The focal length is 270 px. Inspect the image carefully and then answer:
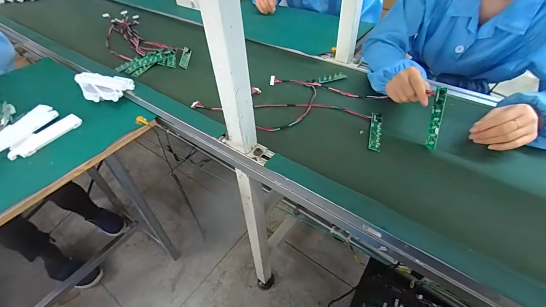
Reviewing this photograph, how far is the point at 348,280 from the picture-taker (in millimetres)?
1072

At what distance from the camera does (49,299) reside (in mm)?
971

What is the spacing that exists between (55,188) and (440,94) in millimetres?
774

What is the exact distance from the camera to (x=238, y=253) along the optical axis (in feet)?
3.681

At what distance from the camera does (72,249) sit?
3.960ft

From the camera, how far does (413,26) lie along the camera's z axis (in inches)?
30.02

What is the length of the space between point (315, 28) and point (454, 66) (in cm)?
49.7

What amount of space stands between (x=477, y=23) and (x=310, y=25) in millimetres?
556

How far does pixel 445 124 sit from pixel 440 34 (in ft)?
0.964

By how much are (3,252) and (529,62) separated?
1740 millimetres

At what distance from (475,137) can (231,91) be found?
0.447 meters

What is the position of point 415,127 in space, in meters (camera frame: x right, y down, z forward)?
(0.293, -0.053, 0.564)

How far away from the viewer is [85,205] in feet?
3.825

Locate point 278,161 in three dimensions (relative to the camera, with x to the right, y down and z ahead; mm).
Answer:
(10, 16, 526)

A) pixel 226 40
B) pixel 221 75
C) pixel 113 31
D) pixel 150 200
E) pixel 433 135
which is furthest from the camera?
pixel 150 200

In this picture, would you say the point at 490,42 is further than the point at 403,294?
No

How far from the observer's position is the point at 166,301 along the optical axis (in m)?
1.055

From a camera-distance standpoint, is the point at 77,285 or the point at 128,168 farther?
the point at 128,168

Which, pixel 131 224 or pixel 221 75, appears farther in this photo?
pixel 131 224

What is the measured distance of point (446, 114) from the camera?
646 millimetres

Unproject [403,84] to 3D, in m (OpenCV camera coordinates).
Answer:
(0.264, -0.139, 0.551)

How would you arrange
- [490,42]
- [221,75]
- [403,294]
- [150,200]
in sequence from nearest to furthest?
[221,75] → [490,42] → [403,294] → [150,200]

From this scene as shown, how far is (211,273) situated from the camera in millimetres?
1097
